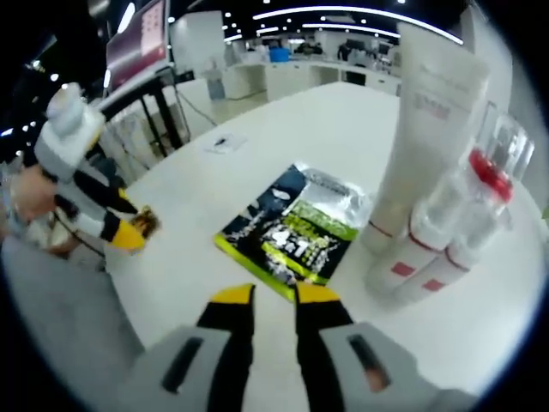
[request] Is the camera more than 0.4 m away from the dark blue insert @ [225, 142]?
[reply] No
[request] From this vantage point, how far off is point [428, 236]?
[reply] 6.7 cm
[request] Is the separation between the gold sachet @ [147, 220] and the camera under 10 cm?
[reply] No
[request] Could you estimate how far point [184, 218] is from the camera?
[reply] 20.4 cm
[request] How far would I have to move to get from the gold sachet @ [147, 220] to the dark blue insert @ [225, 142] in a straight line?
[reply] 20.6 cm
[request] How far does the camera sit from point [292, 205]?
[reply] 19.7 cm
